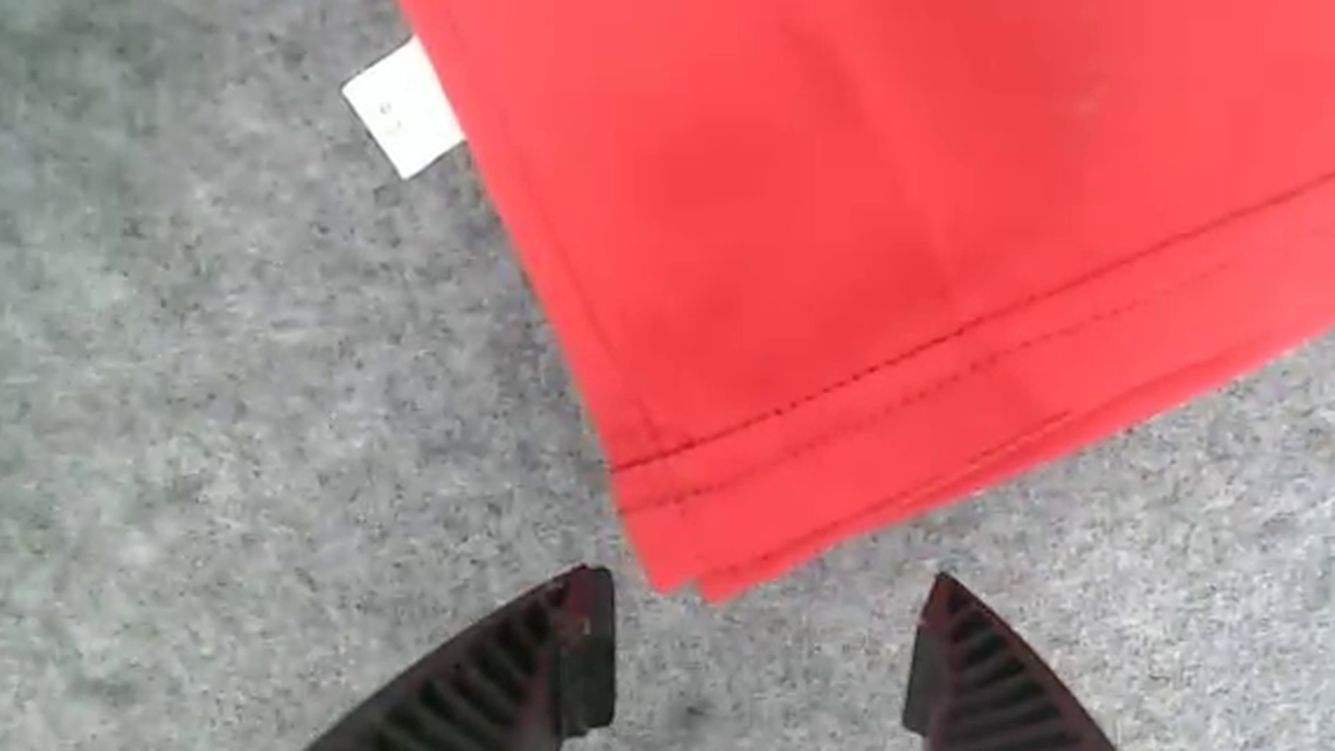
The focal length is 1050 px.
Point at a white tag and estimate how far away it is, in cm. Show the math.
Location: (404, 108)
Edges: (376, 61), (441, 155)
Apparent size = sqrt((441 - 376)^2 + (155 - 61)^2) = 114 px
Actual size ≈ 1.4 cm
Depth = focal length * actual size / apparent size = 1050 * 1.4 / 114 = 12.9 cm
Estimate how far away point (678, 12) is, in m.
0.14
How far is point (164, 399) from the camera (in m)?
0.17
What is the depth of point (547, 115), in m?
0.13
